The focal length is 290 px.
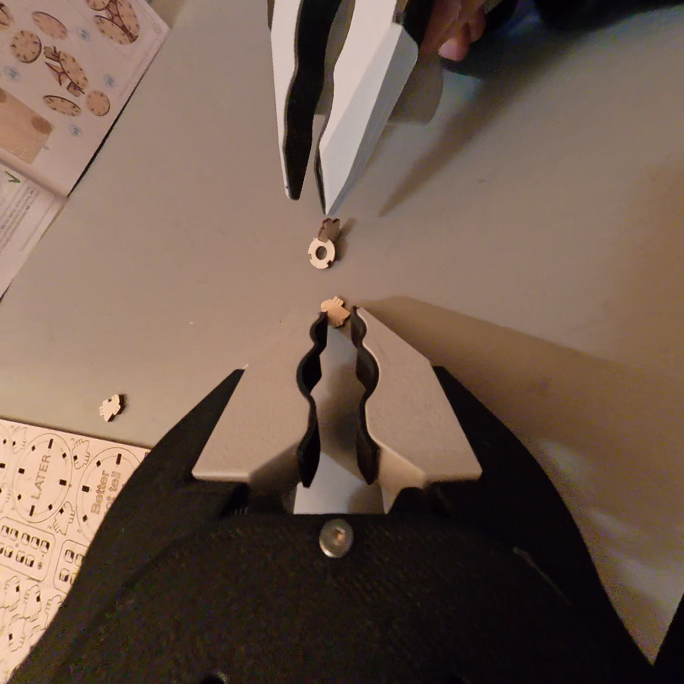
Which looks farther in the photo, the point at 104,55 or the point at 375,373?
the point at 104,55

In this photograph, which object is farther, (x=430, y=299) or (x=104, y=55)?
(x=104, y=55)

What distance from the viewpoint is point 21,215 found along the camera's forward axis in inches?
9.32

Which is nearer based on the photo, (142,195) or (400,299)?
(400,299)

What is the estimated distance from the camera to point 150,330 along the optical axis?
0.192 metres

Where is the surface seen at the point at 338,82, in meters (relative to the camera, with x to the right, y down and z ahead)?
(-0.001, -0.096, 0.106)

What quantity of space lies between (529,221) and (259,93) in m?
0.210

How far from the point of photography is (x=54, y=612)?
0.162 metres

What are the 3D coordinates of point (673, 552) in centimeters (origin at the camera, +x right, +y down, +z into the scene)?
(11.7, 7.4, 10.1)

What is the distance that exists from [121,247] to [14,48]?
0.159 metres

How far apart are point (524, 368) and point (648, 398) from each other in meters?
0.043

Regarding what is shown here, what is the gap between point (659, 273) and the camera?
0.394 feet

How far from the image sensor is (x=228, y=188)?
0.201m

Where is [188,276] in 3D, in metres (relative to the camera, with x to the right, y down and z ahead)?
(-0.103, -0.044, 0.193)

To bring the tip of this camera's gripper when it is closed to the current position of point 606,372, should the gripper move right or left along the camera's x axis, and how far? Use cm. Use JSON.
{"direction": "right", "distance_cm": 10.9}

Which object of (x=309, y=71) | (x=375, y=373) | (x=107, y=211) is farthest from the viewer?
(x=107, y=211)

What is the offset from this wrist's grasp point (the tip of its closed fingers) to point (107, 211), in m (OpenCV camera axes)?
(-0.190, -0.091, 0.080)

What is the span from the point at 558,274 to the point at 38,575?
1.079 ft

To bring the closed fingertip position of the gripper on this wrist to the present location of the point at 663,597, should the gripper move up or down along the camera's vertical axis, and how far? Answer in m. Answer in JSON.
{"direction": "down", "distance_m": 0.103}

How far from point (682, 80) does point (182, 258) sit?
283mm

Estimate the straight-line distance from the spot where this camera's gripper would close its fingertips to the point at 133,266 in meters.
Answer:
0.169

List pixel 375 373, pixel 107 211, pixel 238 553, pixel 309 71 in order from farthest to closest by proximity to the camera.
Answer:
pixel 107 211, pixel 309 71, pixel 375 373, pixel 238 553

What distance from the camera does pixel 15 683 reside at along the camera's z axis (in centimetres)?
3.9

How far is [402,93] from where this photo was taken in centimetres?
11.9

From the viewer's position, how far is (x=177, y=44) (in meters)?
0.255

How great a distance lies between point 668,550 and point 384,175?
0.205m

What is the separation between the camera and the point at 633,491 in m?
0.108
